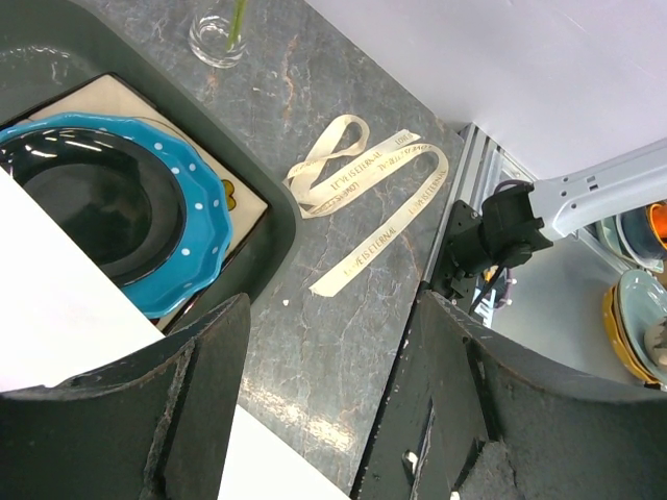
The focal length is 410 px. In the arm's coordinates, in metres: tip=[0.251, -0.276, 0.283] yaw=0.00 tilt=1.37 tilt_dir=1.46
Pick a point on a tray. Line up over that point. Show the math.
Tray: at (60, 46)
Where the gripper would land: (197, 393)
Error right in the image ≈ -0.185 m
Error up in the image ≈ 0.316 m
Image right, in the arm's axes = (cos(yaw), sin(yaw)) = (cos(0.00), sin(0.00)) = (1.000, 0.000)
Image up, in the arm's axes = (-sin(yaw), cos(yaw)) = (0.000, 1.000)
Move = error right × image right + error up × image up = -0.185 × (1.000, 0.000) + 0.316 × (0.000, 1.000) = (-0.185, 0.316) m
New position = tip + move = (0.251, -0.276) + (-0.185, 0.316) = (0.066, 0.040) m
Length of the move = √((-0.185)² + 0.316²) = 0.366 m
Lined up to begin with (within 0.02 m)? 0.366 ≥ 0.02, so no
